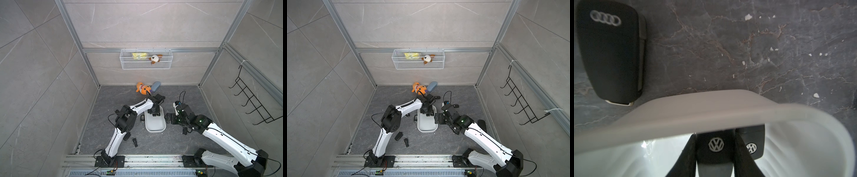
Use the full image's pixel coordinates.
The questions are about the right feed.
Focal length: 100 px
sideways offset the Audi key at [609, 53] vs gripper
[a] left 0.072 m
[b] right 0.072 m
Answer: a
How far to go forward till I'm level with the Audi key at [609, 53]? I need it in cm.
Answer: 0.7 cm
